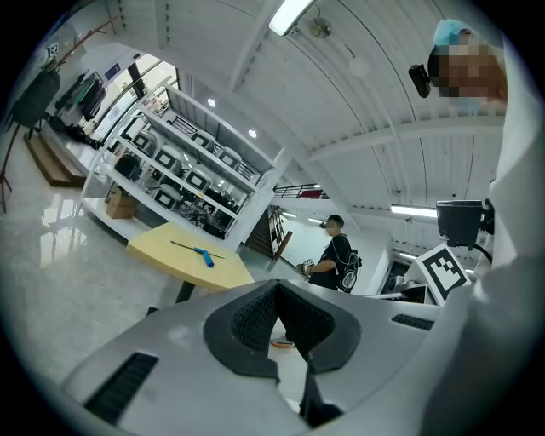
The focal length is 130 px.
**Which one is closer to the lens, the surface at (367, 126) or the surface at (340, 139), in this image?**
The surface at (367, 126)

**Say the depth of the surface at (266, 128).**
Approximately 2.04 m

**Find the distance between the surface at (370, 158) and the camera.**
Approximately 1.75 m

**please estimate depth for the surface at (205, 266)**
Approximately 0.55 m

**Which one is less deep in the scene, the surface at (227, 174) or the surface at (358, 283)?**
The surface at (227, 174)

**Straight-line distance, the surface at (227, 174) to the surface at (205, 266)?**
Approximately 1.49 m

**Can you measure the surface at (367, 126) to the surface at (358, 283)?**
Approximately 3.98 m

